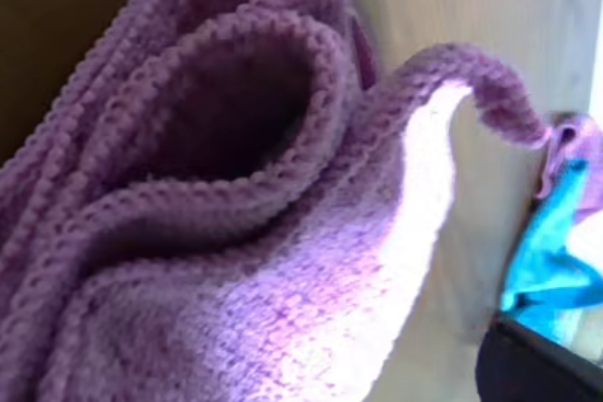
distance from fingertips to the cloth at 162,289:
0.026 metres
